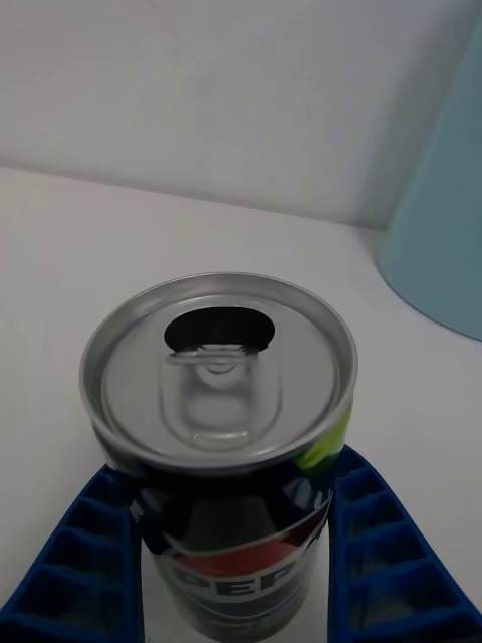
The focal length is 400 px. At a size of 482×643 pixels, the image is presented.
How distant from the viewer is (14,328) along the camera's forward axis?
220 mm

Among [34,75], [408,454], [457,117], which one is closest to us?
[408,454]

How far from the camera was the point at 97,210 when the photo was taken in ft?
1.103

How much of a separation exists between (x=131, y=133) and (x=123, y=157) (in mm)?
24

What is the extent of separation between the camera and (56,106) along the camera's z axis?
13.30 inches

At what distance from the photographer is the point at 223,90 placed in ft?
1.046

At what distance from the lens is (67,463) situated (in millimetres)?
164

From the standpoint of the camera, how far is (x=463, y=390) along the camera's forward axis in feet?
0.772

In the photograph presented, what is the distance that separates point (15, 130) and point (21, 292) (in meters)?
0.201

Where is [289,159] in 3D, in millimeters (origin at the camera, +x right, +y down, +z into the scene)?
(45, -146, 349)

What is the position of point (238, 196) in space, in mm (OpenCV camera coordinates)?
(-1, -120, 373)

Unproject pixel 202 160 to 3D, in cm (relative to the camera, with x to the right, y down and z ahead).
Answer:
(-3.3, -14.7, 35.5)

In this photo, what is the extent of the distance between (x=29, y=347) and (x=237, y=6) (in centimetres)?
27.8

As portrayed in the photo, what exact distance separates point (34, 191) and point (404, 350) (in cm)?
33.1

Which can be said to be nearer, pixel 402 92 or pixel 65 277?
pixel 65 277

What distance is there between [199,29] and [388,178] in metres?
0.197

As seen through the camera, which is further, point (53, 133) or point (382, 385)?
point (53, 133)

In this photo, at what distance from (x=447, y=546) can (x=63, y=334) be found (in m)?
0.212

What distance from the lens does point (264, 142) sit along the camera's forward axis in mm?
342

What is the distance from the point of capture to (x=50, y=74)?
323 mm

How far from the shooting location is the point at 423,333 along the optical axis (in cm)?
27.3

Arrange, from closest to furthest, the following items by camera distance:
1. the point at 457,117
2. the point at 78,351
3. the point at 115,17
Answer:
the point at 78,351
the point at 457,117
the point at 115,17
